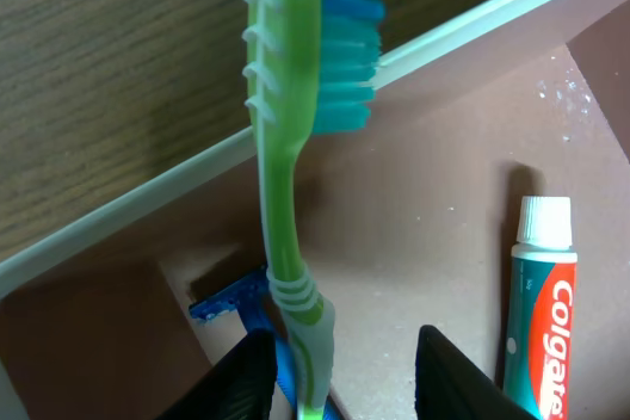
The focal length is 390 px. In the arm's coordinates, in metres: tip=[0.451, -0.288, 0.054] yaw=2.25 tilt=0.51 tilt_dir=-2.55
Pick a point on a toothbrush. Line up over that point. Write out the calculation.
Toothbrush: pixel (310, 35)
Going straight down, the gripper lands at: (327, 303)
Gap right in the picture ≈ -0.006 m
Gap up in the picture ≈ 0.058 m
Picture right, in the arm's axes = (cos(yaw), sin(yaw)) = (cos(2.25), sin(2.25)) = (-0.628, 0.778)
Picture up, in the arm's axes = (-sin(yaw), cos(yaw)) = (-0.778, -0.628)
Move = gap right × picture right + gap up × picture up = -0.006 × (-0.628, 0.778) + 0.058 × (-0.778, -0.628) = (-0.041, -0.041) m
Goal = tip + move = (0.451, -0.288) + (-0.041, -0.041) = (0.410, -0.329) m
Length of the move = √((-0.041)² + (-0.041)²) = 0.058 m
Lined up before the move (within 0.02 m)? 0.058 ≥ 0.02, so no
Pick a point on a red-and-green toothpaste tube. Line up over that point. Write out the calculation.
Red-and-green toothpaste tube: pixel (538, 344)
Going straight down, the gripper lands at: (327, 303)
Gap right in the picture ≈ 0.073 m
Gap up in the picture ≈ -0.010 m
Picture right, in the arm's axes = (cos(yaw), sin(yaw)) = (cos(2.25), sin(2.25)) = (-0.628, 0.778)
Picture up, in the arm's axes = (-sin(yaw), cos(yaw)) = (-0.778, -0.628)
Move = gap right × picture right + gap up × picture up = 0.073 × (-0.628, 0.778) + (-0.010) × (-0.778, -0.628) = (-0.038, 0.063) m
Goal = tip + move = (0.451, -0.288) + (-0.038, 0.063) = (0.413, -0.225) m
Length of the move = √((-0.038)² + 0.063²) = 0.074 m
Lined up before the move (within 0.02 m)? 0.074 ≥ 0.02, so no
